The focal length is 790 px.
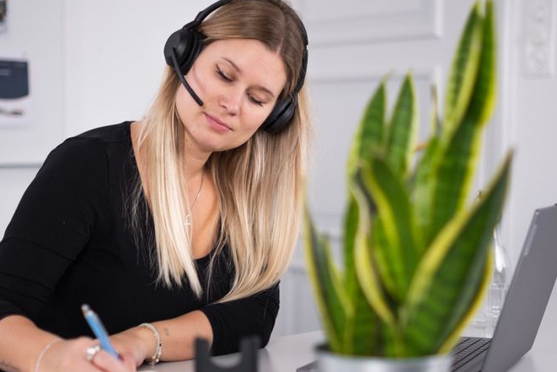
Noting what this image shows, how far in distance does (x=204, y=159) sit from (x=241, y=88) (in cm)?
22

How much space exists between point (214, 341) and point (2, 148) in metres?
1.63

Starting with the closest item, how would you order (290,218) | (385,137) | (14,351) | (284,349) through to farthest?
(385,137) → (14,351) → (284,349) → (290,218)

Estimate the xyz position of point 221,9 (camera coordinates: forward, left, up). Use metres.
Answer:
(1.54, 0.11, 0.34)

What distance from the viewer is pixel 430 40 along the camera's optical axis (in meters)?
2.64

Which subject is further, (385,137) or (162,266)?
(162,266)

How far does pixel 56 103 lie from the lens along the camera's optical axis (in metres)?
2.75

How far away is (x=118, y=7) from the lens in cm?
292

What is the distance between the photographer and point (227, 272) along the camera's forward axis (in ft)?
5.12

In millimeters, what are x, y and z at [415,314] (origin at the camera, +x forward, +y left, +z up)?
(584, -101, -95)

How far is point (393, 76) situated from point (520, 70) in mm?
469

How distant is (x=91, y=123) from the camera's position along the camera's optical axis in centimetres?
285

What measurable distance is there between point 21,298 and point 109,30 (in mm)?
1805

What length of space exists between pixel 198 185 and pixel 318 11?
4.92 ft

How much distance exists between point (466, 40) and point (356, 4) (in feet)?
7.49

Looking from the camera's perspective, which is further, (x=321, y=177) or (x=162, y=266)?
(x=321, y=177)

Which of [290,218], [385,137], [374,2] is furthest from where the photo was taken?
[374,2]

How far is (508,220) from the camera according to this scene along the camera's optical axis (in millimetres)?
2458

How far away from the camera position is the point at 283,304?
3101 millimetres

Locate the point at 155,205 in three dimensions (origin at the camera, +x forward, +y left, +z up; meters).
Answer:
(1.47, 0.23, -0.04)

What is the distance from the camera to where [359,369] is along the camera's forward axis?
1.92 feet

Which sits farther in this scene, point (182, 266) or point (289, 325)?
point (289, 325)

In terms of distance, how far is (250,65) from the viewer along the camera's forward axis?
1467 mm
